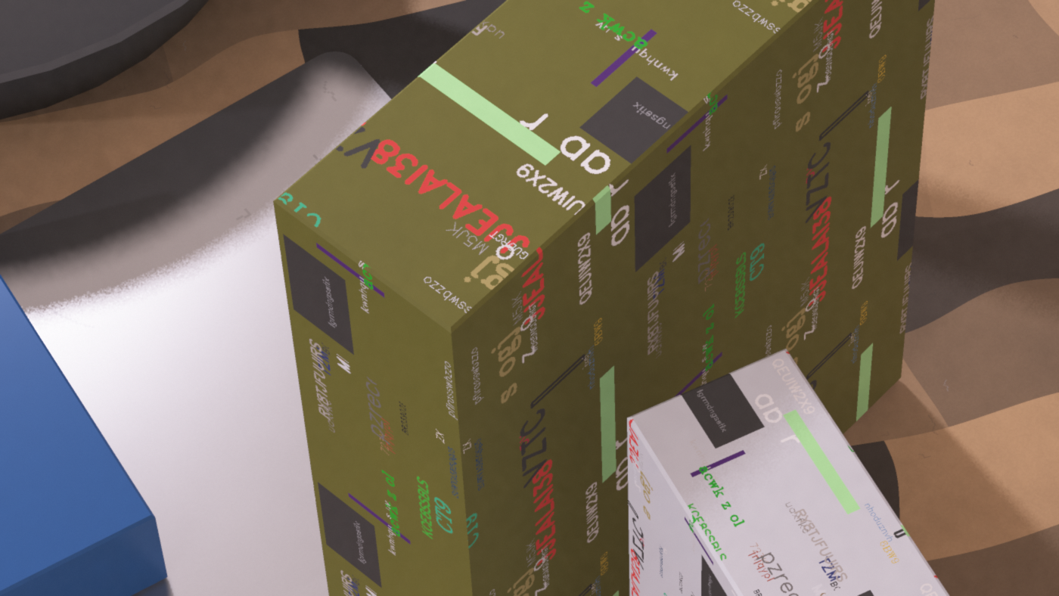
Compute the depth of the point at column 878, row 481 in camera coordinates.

1022 millimeters or so.

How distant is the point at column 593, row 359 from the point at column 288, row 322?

They're about 203 millimeters apart.

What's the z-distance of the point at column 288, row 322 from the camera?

The depth is 1057 millimeters.

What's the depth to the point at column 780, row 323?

Approximately 948 millimeters.

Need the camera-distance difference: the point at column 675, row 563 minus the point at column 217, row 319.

I'd say -222 millimeters.

